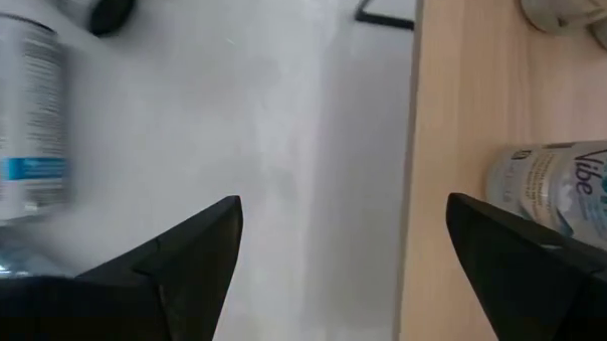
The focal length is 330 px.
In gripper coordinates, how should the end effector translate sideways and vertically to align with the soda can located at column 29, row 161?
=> Left by 22.5 centimeters and down by 3.2 centimeters.
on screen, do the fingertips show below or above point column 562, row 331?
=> Above.
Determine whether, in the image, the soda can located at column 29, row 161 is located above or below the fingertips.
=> Above.
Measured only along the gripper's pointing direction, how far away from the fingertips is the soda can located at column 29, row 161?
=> 13.1 centimeters.
